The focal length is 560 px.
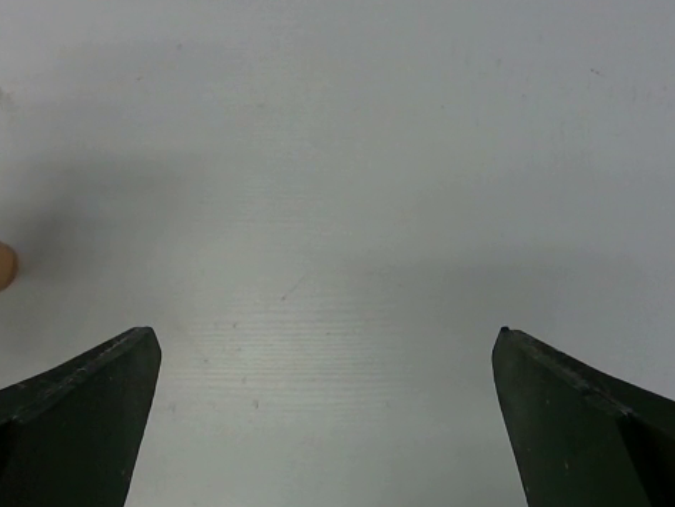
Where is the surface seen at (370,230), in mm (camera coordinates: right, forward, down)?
(21, 369, -15)

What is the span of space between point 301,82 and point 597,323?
25.4 cm

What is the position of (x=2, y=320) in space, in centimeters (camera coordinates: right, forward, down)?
(-22.4, 36.6, 4.5)

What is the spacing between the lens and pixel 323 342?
0.350 m

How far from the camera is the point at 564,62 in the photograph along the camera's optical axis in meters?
0.397

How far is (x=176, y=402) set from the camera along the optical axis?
13.55 inches

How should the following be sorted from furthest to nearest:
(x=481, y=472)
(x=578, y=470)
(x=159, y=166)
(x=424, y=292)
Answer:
(x=159, y=166) → (x=424, y=292) → (x=481, y=472) → (x=578, y=470)

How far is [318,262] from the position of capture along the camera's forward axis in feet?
1.197

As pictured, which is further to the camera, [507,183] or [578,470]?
[507,183]

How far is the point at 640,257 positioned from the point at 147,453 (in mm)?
327

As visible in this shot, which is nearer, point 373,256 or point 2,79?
point 373,256

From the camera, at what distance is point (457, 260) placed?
0.360 m

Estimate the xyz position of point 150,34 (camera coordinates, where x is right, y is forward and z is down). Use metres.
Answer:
(-0.143, 0.425, -0.167)

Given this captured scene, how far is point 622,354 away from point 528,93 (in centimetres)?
18.3

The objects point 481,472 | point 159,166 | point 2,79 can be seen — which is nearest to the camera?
point 481,472

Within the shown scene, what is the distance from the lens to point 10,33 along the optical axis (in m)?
0.435

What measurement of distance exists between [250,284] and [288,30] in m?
0.195

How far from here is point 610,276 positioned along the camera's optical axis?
35.1 centimetres

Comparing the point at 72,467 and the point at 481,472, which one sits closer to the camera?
the point at 72,467

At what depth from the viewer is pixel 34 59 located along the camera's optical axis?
426 millimetres

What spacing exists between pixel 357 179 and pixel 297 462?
7.25 inches

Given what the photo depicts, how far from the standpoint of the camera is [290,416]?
33.8 cm

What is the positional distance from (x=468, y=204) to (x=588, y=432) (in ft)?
0.940
